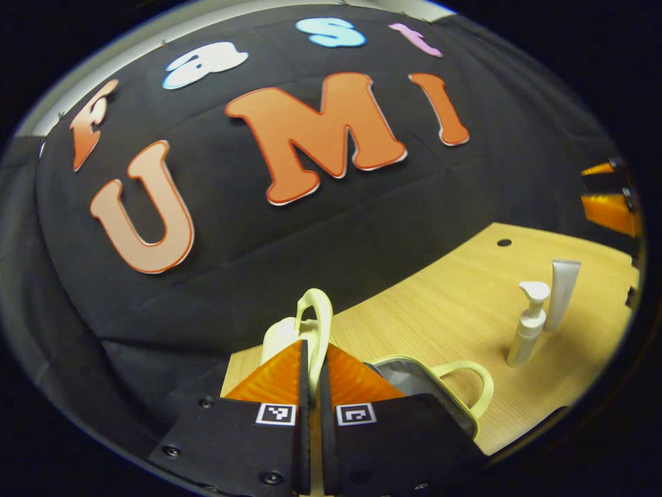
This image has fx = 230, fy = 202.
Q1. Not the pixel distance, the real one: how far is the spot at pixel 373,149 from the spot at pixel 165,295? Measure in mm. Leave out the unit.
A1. 734

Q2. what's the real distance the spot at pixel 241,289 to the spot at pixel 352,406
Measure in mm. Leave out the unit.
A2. 551

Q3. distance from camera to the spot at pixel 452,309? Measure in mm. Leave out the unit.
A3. 498

